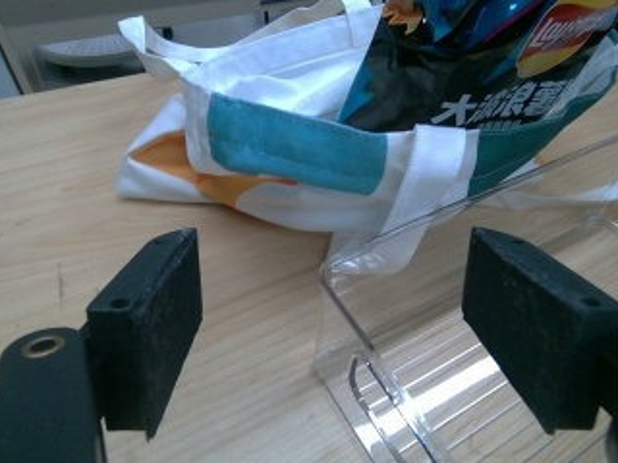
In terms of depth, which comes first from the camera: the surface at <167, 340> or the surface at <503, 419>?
The surface at <167, 340>
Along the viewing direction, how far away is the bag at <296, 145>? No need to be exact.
Roughly 200 millimeters
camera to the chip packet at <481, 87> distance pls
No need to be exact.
Roughly 217 millimeters
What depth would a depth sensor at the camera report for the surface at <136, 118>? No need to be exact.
Roughly 395 millimeters
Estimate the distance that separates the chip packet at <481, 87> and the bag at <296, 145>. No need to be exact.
Roughly 101 millimeters
